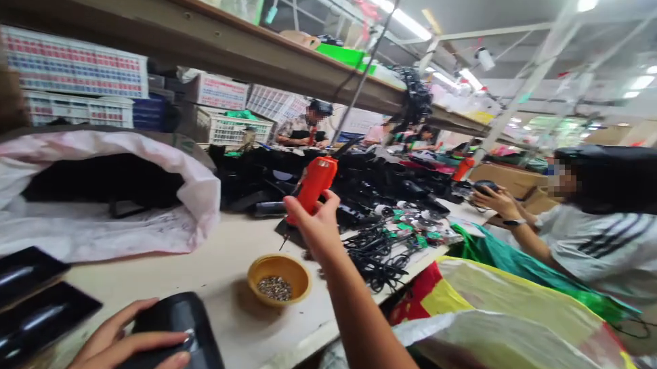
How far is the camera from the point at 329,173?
348 millimetres

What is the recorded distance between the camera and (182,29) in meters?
0.21

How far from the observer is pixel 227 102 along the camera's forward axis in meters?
2.25

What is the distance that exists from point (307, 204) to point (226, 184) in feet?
1.24

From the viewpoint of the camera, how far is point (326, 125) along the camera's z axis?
183.9cm

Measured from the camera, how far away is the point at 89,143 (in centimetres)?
26.4

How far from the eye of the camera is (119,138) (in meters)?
0.29

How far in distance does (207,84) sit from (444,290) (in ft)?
8.83

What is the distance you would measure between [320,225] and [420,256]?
1.470 feet

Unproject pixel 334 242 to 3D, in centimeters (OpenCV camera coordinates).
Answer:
(0.4, 9.9, 31.0)

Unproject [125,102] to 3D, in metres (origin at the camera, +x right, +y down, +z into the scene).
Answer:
(-1.332, -0.705, 1.105)

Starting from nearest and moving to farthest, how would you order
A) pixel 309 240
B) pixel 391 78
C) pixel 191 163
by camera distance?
pixel 309 240 < pixel 191 163 < pixel 391 78

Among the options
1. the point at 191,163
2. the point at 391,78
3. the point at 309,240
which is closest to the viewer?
the point at 309,240

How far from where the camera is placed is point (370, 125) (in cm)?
340.5

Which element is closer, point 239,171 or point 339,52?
point 339,52

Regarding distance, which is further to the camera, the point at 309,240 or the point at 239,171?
the point at 239,171

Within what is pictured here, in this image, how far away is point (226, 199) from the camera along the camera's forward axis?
0.57m

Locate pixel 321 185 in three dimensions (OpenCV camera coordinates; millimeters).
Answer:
(-14, 1, 357)

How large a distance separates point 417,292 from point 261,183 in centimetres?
54.4

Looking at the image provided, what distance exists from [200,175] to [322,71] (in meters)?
0.36

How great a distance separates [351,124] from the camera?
2.98 meters

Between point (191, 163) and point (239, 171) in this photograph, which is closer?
point (191, 163)

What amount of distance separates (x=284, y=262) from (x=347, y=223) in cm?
26.2
